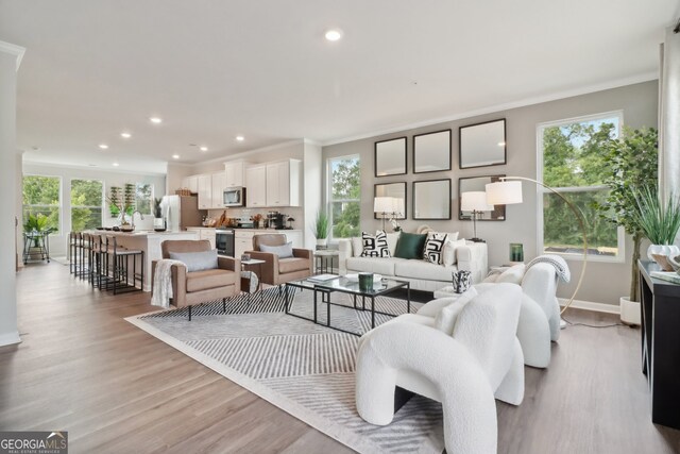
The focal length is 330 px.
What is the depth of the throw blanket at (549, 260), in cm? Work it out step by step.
Edges: (526, 265), (570, 278)
Physical size ≈ 38.7 cm
Size in pixels = √((570 - 526)² + (278 - 265)²) = 46 px
Depth = focal length × physical size / size in pixels = 330 × 38.7 / 46 = 277.6 cm
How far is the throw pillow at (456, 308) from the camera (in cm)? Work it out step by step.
Edges: (472, 286), (442, 332)
Physical size ≈ 27.1 cm
Size in pixels = √((472 - 442)² + (332 - 286)²) = 55 px
Depth = focal length × physical size / size in pixels = 330 × 27.1 / 55 = 162.6 cm
